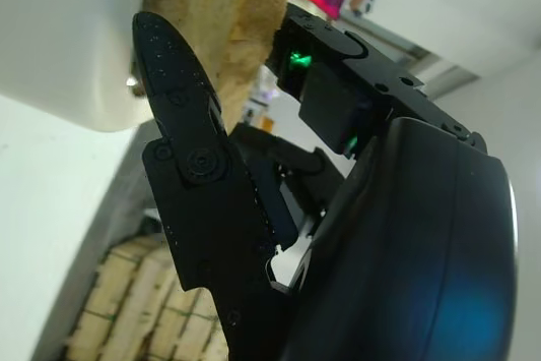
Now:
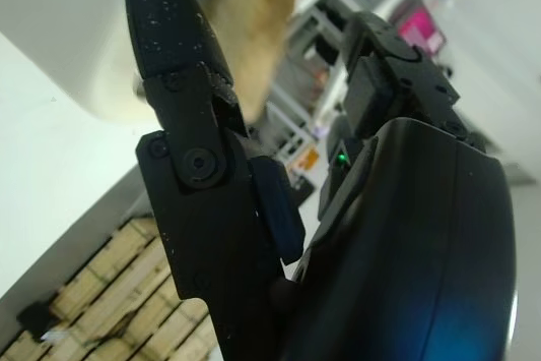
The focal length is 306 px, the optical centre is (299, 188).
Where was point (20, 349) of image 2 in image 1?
out of view
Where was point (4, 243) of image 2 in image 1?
[5, 319]
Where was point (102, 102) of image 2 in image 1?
[102, 120]
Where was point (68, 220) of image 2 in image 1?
[59, 271]
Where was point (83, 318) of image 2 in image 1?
[103, 359]
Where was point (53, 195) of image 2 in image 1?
[35, 252]
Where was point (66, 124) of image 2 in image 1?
[20, 172]
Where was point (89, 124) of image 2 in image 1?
[44, 164]
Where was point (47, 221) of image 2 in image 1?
[38, 280]
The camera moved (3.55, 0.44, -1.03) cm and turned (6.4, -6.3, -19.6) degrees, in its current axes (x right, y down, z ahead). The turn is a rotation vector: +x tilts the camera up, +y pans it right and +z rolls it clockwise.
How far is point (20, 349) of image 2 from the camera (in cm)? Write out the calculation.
In image 1: out of view, so can't triangulate
Depth ~ 190.3 cm
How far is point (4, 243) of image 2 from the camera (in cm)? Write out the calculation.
In image 1: (5, 319)
Lens distortion: too large to triangulate
Depth ~ 40.6 cm
